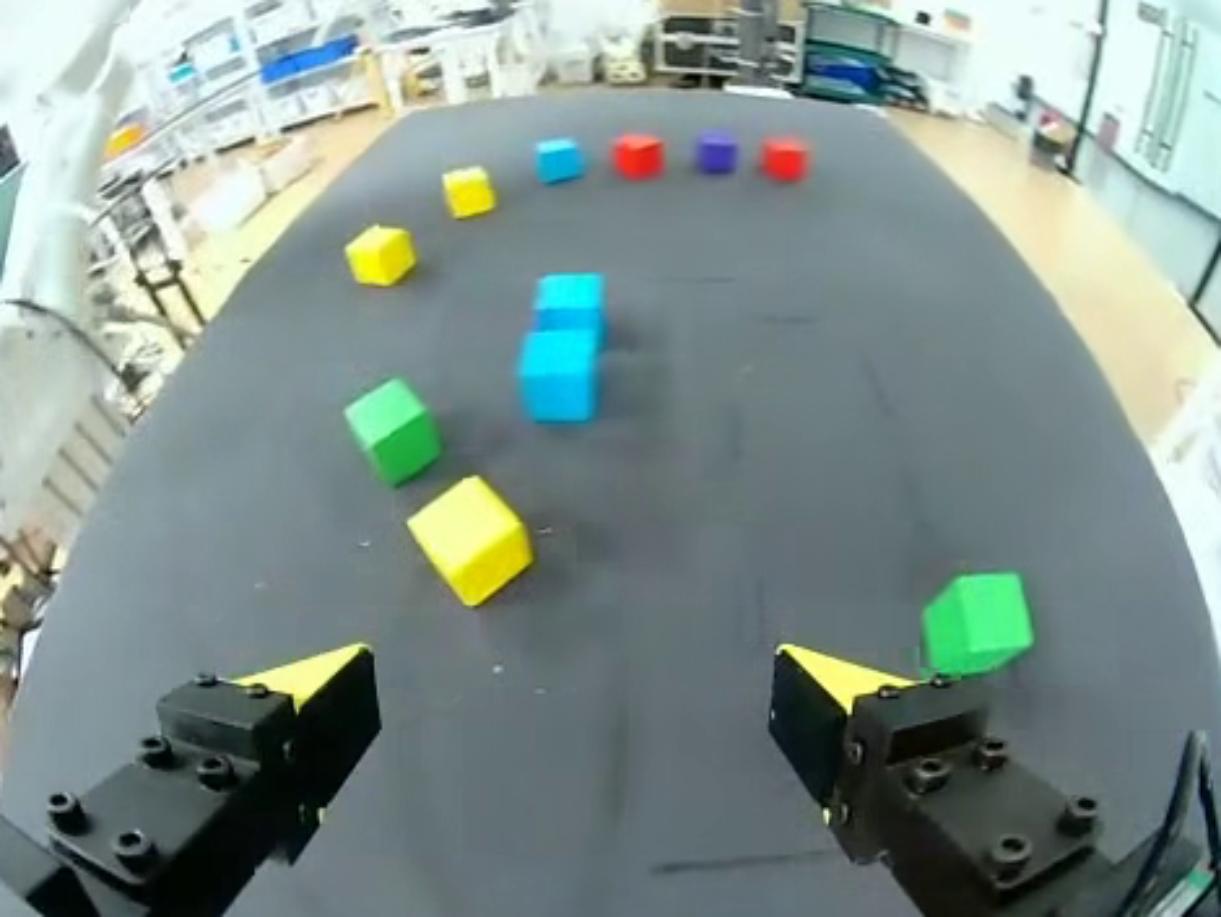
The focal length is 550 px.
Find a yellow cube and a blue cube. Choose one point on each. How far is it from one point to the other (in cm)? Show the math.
Yellow cube: pixel (468, 531), depth ~ 18.7 cm
Blue cube: pixel (562, 357), depth ~ 23.9 cm
Gap in the image plane ~ 7.6 cm
Depth gap = 23.9 - 18.7 = 5.2 cm
Distance = sqrt(gap in the image plane**2 + depth gap**2) = sqrt(7.6**2 + 5.2**2) = 9.2 cm
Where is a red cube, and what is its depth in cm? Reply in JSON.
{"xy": [637, 149], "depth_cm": 40.4}
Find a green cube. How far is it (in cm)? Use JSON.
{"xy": [396, 429], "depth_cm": 22.1}
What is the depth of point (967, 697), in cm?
6.3
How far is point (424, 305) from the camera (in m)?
0.324
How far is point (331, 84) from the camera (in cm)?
330.3
